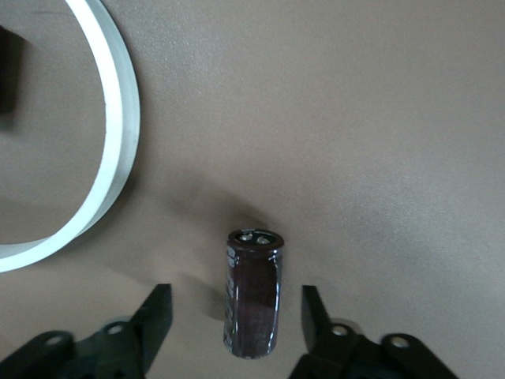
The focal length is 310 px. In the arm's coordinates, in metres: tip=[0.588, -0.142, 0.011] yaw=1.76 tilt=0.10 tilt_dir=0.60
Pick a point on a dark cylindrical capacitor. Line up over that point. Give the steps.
Dark cylindrical capacitor: at (253, 294)
Spot straight below the gripper: (235, 308)
Offset right in the image ≈ 0.009 m
Offset up in the image ≈ 0.017 m
Image right, in the arm's axes = (cos(yaw), sin(yaw)) = (cos(1.76), sin(1.76)) = (-0.188, 0.982)
Image up, in the arm's axes = (-sin(yaw), cos(yaw)) = (-0.982, -0.188)
Move = offset right × image right + offset up × image up = 0.009 × (-0.188, 0.982) + 0.017 × (-0.982, -0.188) = (-0.018, 0.006) m
Target = tip + move = (0.588, -0.142) + (-0.018, 0.006) = (0.570, -0.136) m
Distance to move = √((-0.018)² + 0.006²) = 0.019 m
Already lined up (within 0.02 m)? 0.019 < 0.02, so yes
